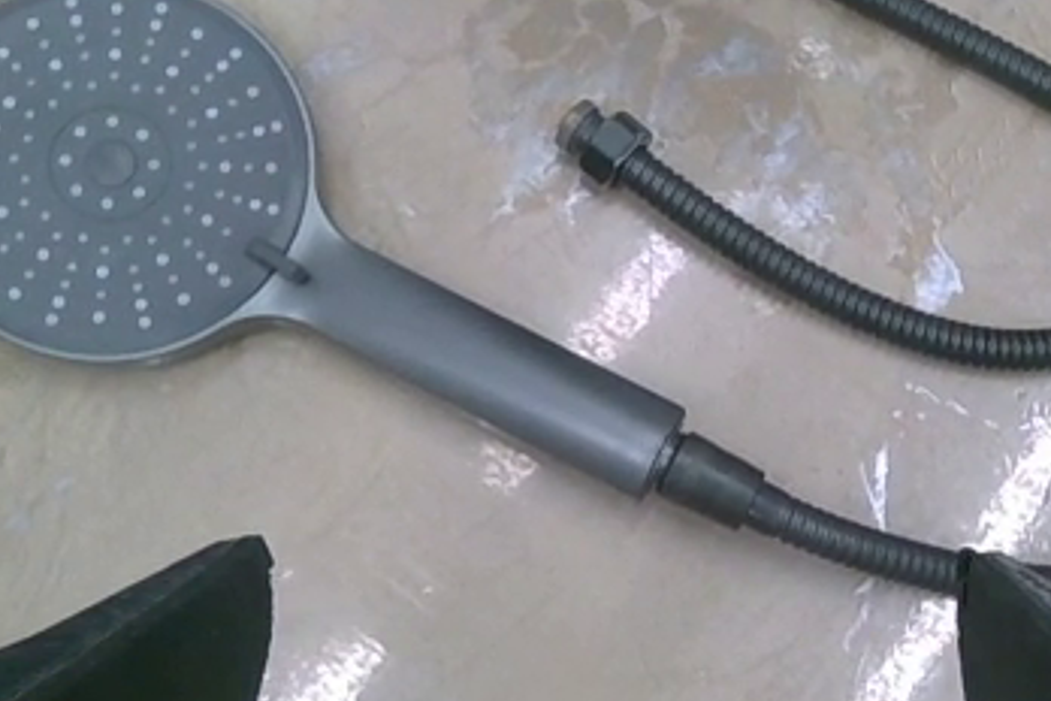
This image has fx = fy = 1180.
The length of the silver-grey handle is what?

0.125 m

To grasp the silver-grey handle, what opening width is needed?

0.028 m

From this vantage point, how far off is the silver-grey handle?

0.344 m

